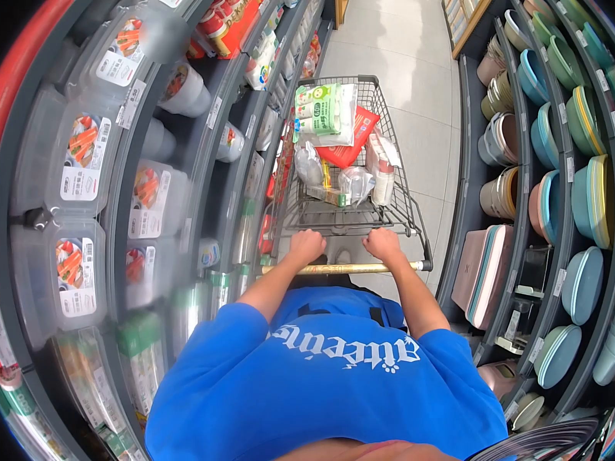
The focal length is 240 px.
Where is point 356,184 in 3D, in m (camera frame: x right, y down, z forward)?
(0.202, -0.195, 0.965)

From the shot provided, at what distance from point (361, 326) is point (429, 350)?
0.487 ft

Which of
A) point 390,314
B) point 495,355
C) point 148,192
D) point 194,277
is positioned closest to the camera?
point 148,192

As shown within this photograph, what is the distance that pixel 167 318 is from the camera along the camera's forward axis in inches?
22.86

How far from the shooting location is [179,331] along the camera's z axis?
0.648 meters

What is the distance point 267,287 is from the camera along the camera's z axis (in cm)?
48.7

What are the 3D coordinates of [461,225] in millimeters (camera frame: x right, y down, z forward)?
(1047, -41, 1368)

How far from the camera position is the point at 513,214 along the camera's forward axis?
3.127 feet

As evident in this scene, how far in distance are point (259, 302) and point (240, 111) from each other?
836 millimetres

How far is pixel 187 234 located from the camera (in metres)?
0.638

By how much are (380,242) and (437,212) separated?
1.177m

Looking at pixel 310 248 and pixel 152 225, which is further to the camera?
pixel 310 248

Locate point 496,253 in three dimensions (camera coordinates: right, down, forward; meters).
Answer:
(0.988, 0.112, 0.944)

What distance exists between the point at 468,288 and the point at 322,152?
45.76 inches

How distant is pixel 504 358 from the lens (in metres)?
0.835

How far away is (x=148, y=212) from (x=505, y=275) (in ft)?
4.601

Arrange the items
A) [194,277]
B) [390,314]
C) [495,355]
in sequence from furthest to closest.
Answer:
[495,355], [194,277], [390,314]

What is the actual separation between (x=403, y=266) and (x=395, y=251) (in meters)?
0.060

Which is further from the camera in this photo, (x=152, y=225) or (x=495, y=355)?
(x=495, y=355)

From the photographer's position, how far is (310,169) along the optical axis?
1.036 metres

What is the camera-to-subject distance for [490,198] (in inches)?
46.55

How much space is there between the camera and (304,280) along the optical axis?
1148mm

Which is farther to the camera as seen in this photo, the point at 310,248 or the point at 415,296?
the point at 310,248
